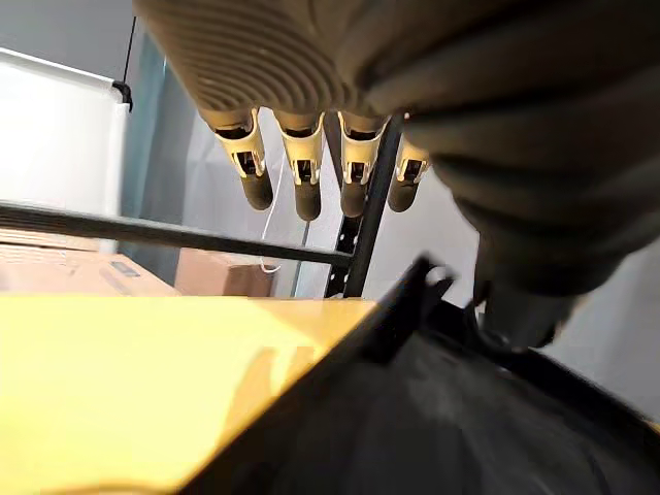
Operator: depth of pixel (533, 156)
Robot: roughly 6.2 centimetres
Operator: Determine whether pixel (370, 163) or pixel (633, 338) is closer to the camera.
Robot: pixel (370, 163)
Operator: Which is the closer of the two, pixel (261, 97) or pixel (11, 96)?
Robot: pixel (261, 97)
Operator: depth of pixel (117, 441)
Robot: roughly 9.7 centimetres
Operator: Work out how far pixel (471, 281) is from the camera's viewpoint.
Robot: roughly 61.9 centimetres
